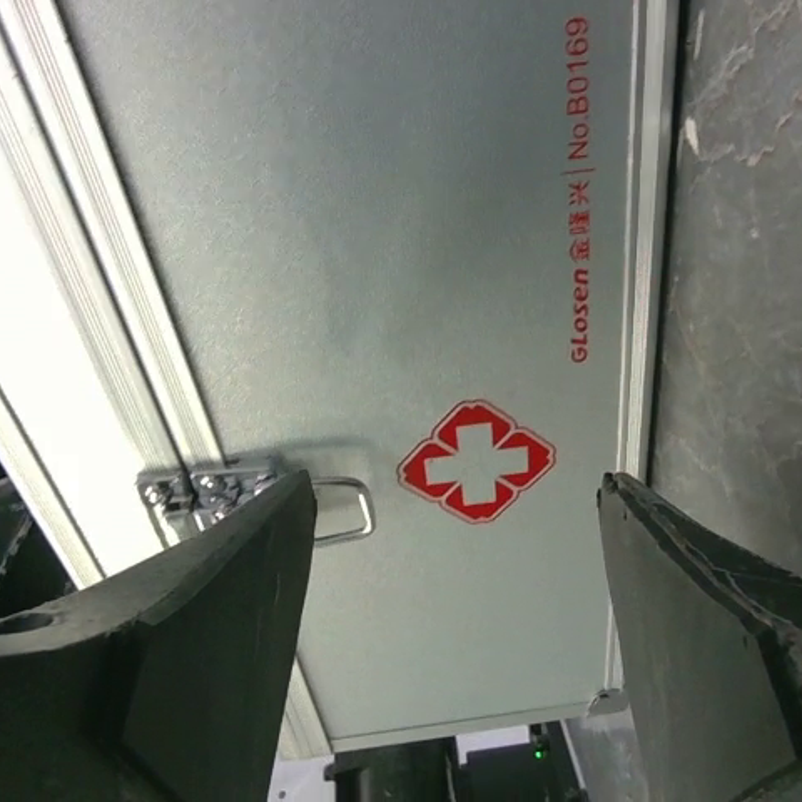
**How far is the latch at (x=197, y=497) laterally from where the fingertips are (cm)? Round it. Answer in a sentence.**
The lateral move that lines the hand up with the latch at (x=197, y=497) is 6 cm left.

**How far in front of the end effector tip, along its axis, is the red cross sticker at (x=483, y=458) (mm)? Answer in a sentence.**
In the gripper's forward direction, the gap from the tips to the red cross sticker at (x=483, y=458) measures 24 mm.

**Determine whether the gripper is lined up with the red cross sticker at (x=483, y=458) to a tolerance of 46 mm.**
yes

